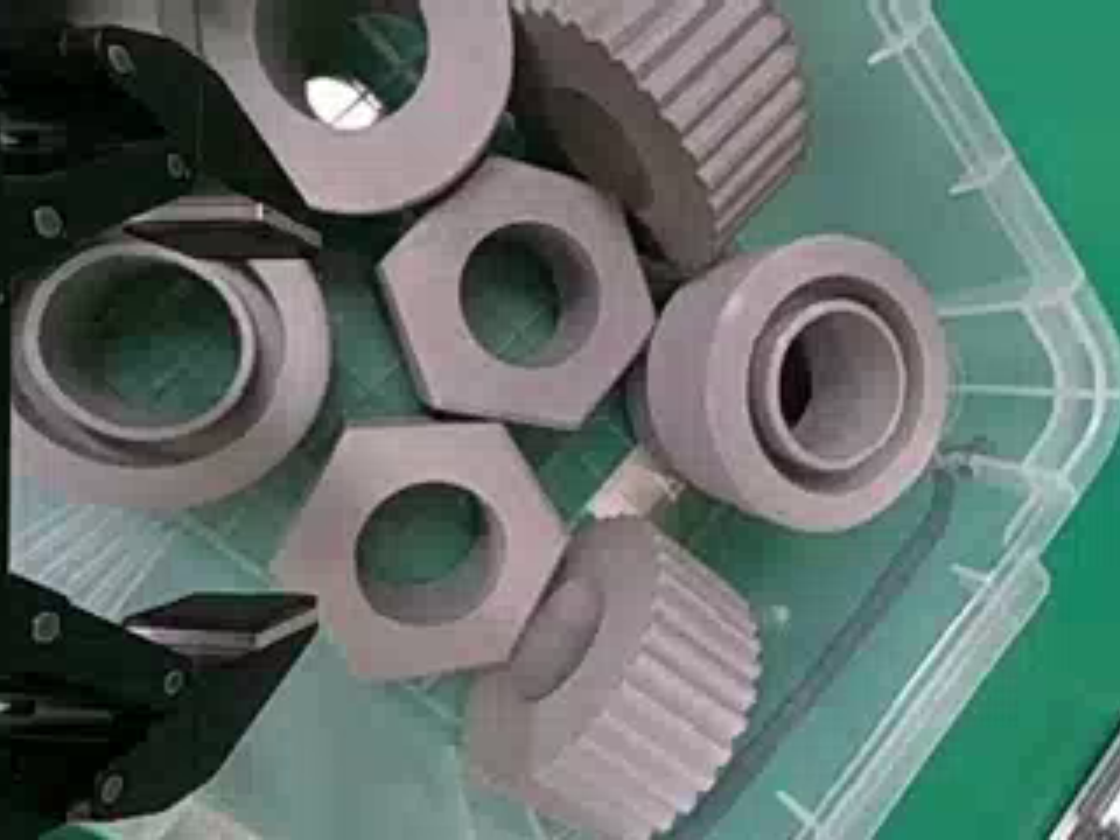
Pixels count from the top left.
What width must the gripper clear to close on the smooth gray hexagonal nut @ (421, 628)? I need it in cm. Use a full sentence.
A gripper closing on the smooth gray hexagonal nut @ (421, 628) needs an opening of about 8.2cm.

